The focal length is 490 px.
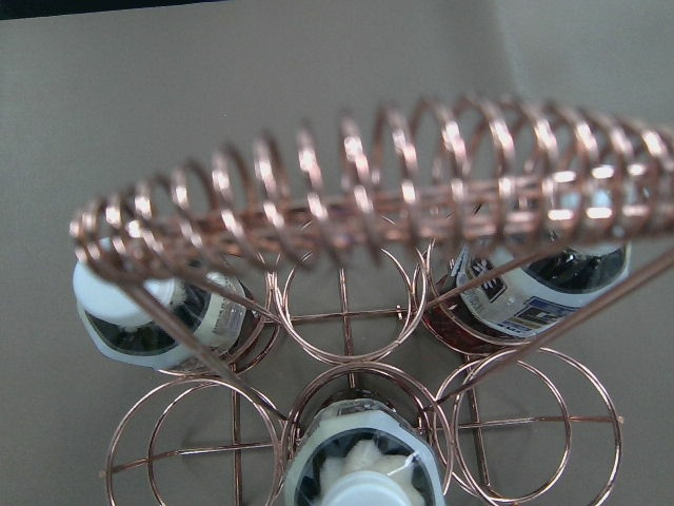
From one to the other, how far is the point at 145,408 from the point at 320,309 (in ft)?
0.484

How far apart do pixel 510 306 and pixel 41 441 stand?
337 millimetres

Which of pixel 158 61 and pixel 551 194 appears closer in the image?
pixel 551 194

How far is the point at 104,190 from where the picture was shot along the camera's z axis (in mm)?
411

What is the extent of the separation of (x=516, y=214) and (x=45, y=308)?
385mm

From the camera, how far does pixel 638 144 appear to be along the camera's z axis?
11.2 centimetres

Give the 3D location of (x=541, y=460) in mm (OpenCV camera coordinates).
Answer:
(146, 146, 350)

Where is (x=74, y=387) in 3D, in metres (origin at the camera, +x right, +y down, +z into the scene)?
(-0.196, 0.098, 0.364)

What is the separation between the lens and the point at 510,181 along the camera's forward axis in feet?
0.358

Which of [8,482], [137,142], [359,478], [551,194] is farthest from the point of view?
[137,142]

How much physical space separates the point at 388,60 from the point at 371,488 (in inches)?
15.48

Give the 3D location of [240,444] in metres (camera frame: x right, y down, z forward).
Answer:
(-0.070, 0.136, 0.353)

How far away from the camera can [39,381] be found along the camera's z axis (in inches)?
14.38

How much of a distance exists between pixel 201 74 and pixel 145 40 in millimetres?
67

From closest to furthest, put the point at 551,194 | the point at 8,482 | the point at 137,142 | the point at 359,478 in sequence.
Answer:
the point at 551,194 < the point at 359,478 < the point at 8,482 < the point at 137,142

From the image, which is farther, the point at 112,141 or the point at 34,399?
the point at 112,141

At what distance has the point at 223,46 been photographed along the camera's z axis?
0.455m

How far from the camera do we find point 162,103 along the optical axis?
43.7 centimetres

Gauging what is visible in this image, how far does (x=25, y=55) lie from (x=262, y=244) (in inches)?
18.75

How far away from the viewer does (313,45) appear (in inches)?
17.96

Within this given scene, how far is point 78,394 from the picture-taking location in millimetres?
362

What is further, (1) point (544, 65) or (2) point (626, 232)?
(1) point (544, 65)

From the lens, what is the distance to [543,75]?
17.63 inches
